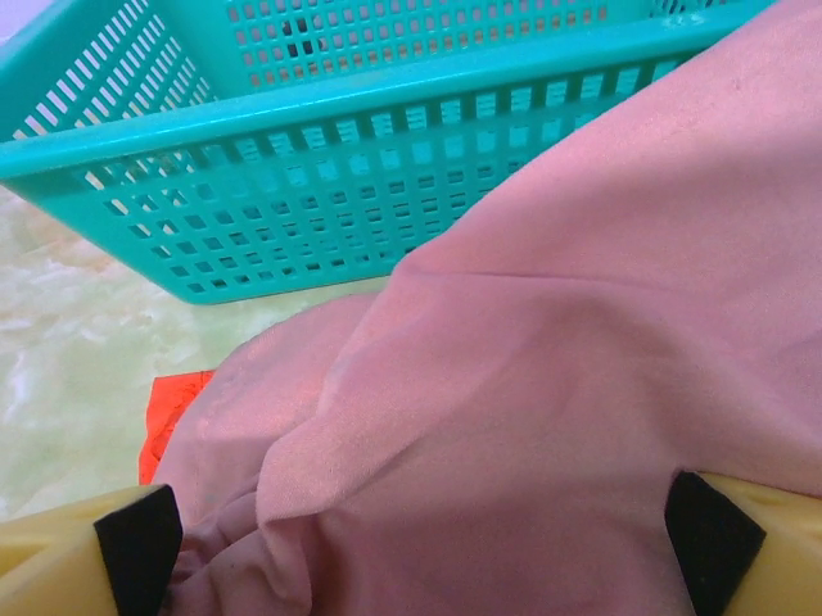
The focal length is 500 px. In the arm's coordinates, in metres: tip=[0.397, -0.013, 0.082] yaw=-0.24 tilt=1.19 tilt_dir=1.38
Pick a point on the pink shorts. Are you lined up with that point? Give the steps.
Pink shorts: pixel (540, 385)
Where the gripper would land if it went straight down: (424, 504)
Offset right in the image ≈ 0.024 m
Offset up in the image ≈ 0.015 m
Image right, in the arm's axes = (cos(yaw), sin(yaw)) = (cos(-0.24), sin(-0.24)) = (0.971, -0.238)
Image up, in the arm's axes = (-sin(yaw), cos(yaw)) = (0.238, 0.971)
Move = offset right × image right + offset up × image up = 0.024 × (0.971, -0.238) + 0.015 × (0.238, 0.971) = (0.027, 0.009) m
Goal = tip + move = (0.397, -0.013) + (0.027, 0.009) = (0.424, -0.004) m
Distance to move = √(0.027² + 0.009²) = 0.028 m
Lined up (within 0.02 m)? 0.028 ≥ 0.02, so no
